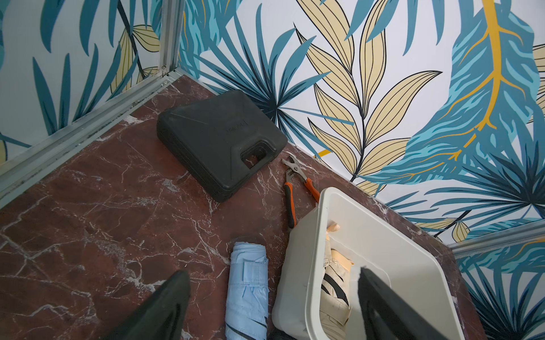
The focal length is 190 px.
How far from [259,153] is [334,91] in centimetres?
25.2

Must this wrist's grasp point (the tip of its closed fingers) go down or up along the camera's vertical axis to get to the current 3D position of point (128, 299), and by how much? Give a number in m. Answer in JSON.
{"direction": "down", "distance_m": 0.109}

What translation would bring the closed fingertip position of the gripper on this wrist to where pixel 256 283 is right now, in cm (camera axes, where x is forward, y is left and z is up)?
(20.1, 2.4, -11.6)

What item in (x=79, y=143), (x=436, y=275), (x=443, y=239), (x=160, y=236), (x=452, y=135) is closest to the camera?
(x=160, y=236)

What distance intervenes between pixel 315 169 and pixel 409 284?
12.98 inches

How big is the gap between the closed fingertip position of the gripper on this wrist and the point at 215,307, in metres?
0.26

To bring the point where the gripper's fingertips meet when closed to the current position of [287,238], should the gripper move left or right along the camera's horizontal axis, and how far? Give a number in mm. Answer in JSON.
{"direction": "right", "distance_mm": 33}

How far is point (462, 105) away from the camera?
0.46m

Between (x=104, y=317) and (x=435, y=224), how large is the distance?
964 mm

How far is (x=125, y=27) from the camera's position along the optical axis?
1.230 feet

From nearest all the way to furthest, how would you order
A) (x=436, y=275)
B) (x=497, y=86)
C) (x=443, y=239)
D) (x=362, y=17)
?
(x=436, y=275)
(x=362, y=17)
(x=497, y=86)
(x=443, y=239)

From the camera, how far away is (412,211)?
27.94 inches

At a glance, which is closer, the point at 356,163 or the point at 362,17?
the point at 362,17

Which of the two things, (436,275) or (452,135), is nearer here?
(436,275)

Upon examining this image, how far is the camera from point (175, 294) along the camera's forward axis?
0.08 m

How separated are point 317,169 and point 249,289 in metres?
0.39

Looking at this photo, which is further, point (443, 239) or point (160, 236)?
point (443, 239)

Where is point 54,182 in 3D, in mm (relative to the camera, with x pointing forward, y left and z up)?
(273, 312, -18)

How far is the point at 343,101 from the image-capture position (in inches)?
20.09

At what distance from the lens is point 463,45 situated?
0.39 m

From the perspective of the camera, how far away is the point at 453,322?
1.031 ft

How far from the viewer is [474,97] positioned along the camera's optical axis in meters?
0.44

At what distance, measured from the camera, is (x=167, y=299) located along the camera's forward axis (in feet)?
0.25

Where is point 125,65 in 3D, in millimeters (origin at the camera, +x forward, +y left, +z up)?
(424, 326, 217)

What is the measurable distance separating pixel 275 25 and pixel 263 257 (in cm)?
46.2

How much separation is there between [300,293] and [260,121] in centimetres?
34.5

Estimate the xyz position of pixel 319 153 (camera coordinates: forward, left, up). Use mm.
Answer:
(637, -159, 48)
